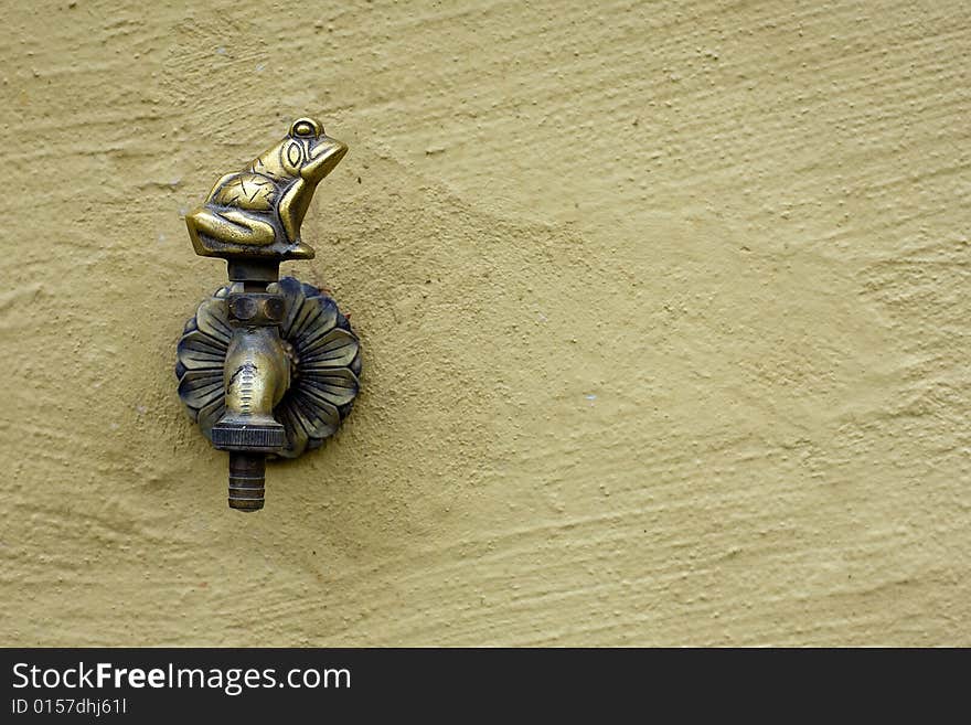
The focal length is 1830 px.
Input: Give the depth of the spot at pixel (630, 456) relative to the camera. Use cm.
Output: It's 76.1 centimetres away.
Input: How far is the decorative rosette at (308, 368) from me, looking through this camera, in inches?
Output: Somewhere near 29.8 inches.
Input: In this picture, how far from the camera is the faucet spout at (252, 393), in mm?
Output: That's 702 millimetres.
